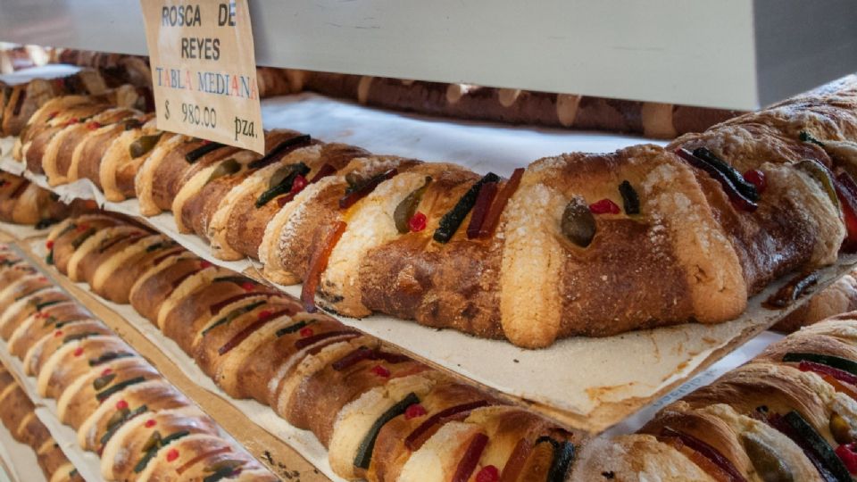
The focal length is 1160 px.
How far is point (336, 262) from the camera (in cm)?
89.2
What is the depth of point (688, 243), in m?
0.798
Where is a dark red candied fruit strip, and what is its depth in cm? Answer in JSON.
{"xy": [720, 179], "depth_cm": 83.7}
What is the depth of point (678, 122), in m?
1.163
